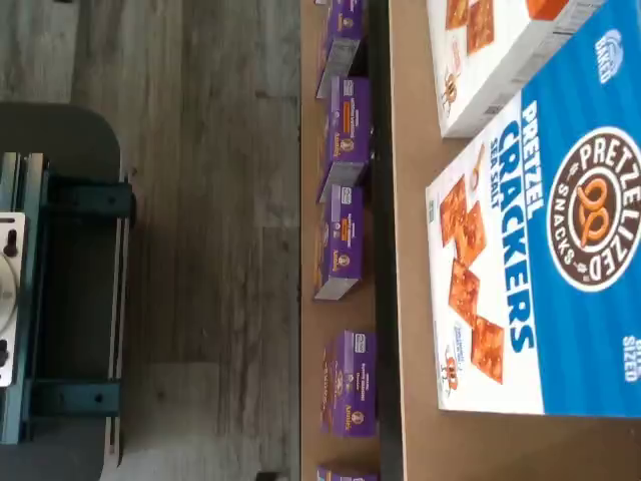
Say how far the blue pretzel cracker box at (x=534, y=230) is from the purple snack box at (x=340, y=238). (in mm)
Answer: Approximately 603 mm.
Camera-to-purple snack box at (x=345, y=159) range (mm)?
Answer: Approximately 876 mm.
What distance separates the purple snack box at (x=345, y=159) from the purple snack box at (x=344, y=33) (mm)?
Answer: Approximately 202 mm.
